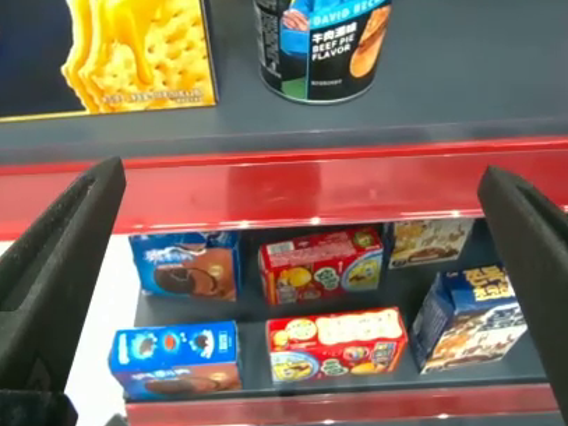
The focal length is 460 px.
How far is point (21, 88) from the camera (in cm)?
25.7
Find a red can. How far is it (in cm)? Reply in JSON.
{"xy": [331, 345], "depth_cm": 52.6}
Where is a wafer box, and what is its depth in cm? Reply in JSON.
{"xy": [16, 32], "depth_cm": 23.2}
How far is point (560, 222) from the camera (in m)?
0.100
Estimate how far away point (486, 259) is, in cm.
67.4
